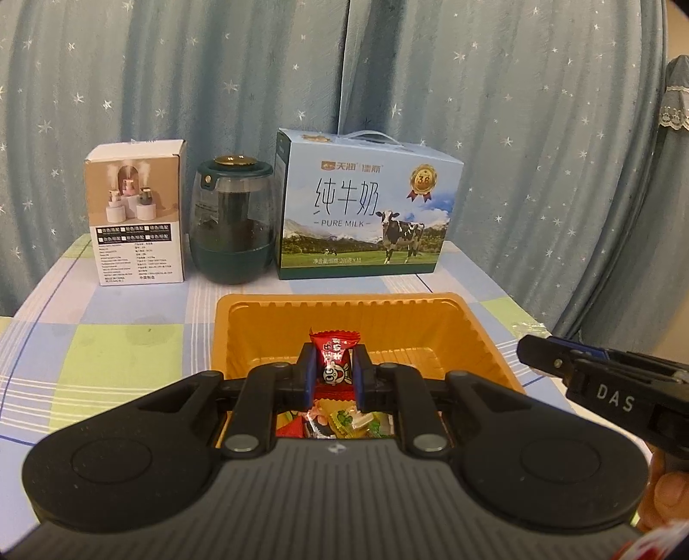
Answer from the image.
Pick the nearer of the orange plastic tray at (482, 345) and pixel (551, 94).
orange plastic tray at (482, 345)

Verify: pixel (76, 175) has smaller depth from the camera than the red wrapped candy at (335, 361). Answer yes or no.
no

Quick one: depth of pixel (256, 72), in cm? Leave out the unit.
51.2

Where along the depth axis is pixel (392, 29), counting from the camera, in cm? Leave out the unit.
47.2

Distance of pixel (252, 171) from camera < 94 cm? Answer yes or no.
yes

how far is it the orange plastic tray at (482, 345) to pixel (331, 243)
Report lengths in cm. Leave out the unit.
25.4

